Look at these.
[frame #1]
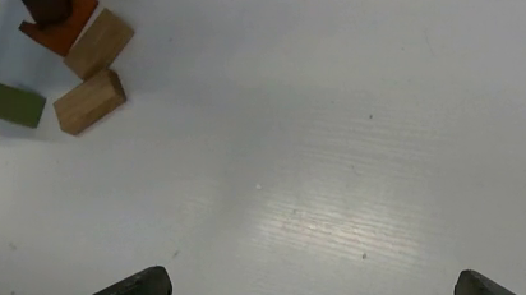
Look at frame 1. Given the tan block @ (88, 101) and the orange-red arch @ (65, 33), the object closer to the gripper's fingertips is the tan block.
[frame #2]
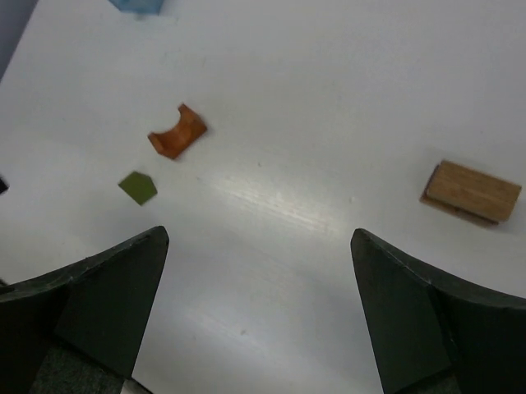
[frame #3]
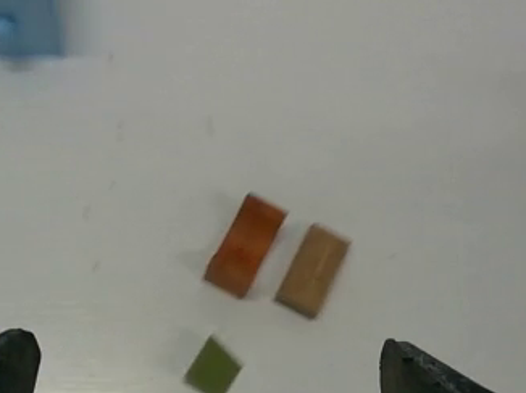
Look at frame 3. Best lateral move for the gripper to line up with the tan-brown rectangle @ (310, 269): right.
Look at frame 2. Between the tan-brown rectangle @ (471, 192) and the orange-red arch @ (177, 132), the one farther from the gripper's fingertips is the orange-red arch.
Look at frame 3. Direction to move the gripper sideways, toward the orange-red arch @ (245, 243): right.
